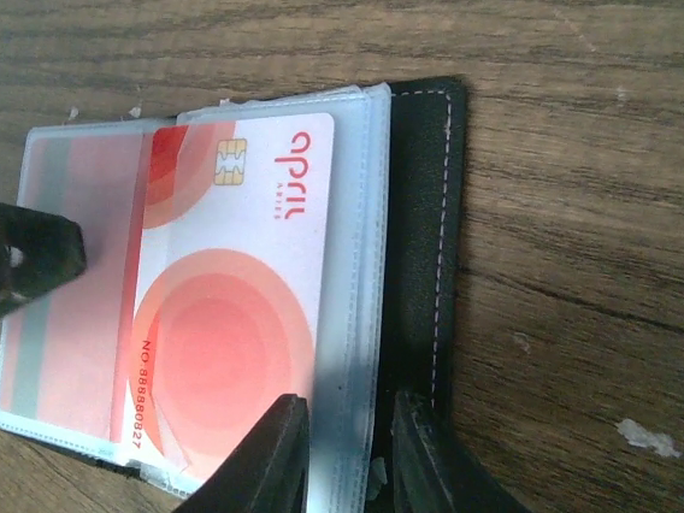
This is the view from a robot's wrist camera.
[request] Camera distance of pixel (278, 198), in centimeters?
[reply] 10.6 cm.
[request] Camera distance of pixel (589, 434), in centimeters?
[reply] 8.6 cm.
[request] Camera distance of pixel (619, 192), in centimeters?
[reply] 8.7 cm.
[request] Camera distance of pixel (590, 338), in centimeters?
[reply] 8.7 cm.
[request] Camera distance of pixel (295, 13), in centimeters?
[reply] 12.5 cm.
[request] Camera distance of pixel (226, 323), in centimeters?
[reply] 10.8 cm.
